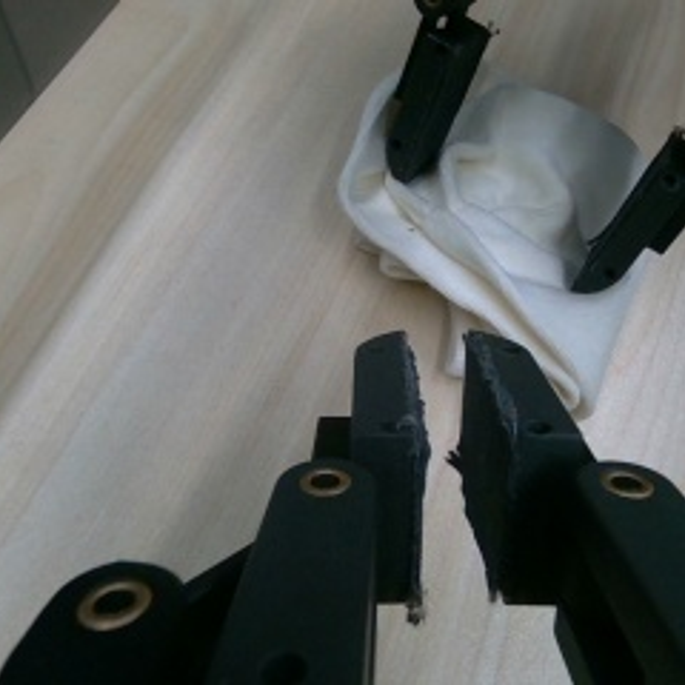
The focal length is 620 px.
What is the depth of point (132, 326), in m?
0.157
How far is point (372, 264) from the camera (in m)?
0.175
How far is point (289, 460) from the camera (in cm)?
14.9
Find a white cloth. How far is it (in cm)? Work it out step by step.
Position in the image: (480, 232)
Edge pixels: (344, 175), (638, 284)
Size in pixels = √((638 - 344)² + (284 - 175)²) = 314 px
True size ≈ 8.6 cm
Depth = focal length · true size / size in pixels = 620 · 8.6 / 314 = 17.0 cm
